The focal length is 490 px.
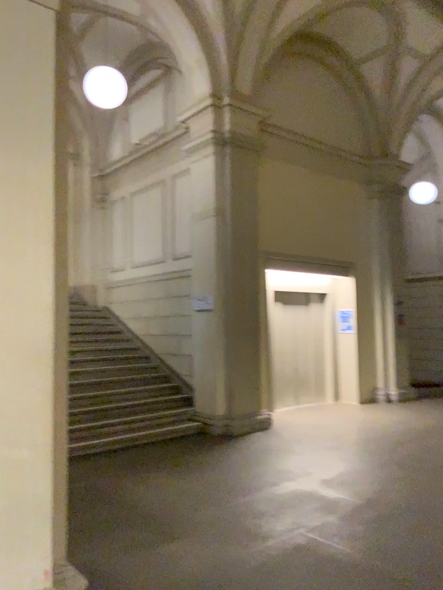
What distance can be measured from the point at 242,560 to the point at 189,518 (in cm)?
76

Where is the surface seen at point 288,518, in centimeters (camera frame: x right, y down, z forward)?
(51, 173, 376)

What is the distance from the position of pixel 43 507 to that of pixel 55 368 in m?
0.65

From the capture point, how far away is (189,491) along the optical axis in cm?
434

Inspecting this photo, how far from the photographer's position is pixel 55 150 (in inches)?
96.3

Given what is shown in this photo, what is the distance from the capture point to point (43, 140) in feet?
7.92

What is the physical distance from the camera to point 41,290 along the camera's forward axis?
236 centimetres

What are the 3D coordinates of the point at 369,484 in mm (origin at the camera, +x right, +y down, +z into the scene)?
(1351, 1758, 4508)

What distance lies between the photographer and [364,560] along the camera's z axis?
310 centimetres

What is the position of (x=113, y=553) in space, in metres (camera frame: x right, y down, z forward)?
(-0.72, 1.70, 3.20)

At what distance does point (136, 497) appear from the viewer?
165 inches

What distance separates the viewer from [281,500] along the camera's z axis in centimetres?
413

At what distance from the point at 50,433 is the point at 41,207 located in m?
1.09

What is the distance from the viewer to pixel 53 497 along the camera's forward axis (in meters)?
2.35

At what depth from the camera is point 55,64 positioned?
249 cm
